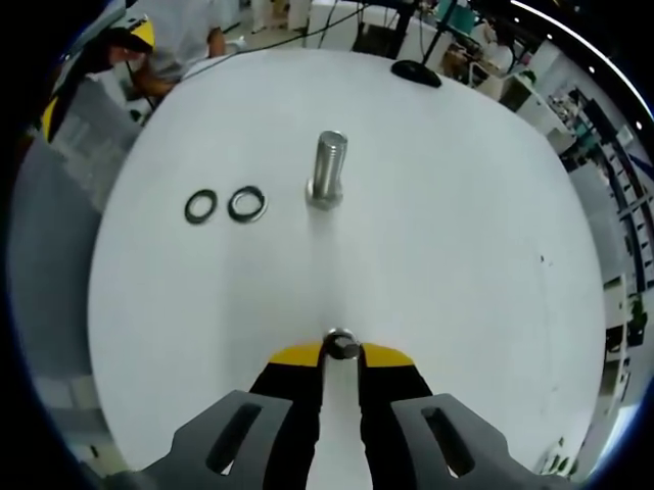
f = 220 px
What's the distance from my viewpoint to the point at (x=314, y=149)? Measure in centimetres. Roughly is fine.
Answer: 20
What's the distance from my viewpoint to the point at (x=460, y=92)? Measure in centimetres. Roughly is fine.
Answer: 33
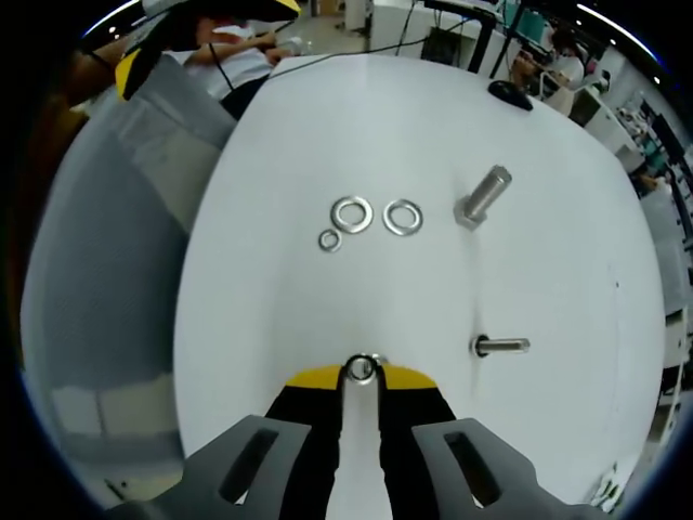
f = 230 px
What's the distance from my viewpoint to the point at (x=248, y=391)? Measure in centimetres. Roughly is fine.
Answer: 15
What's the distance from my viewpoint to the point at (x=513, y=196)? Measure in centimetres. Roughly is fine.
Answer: 21
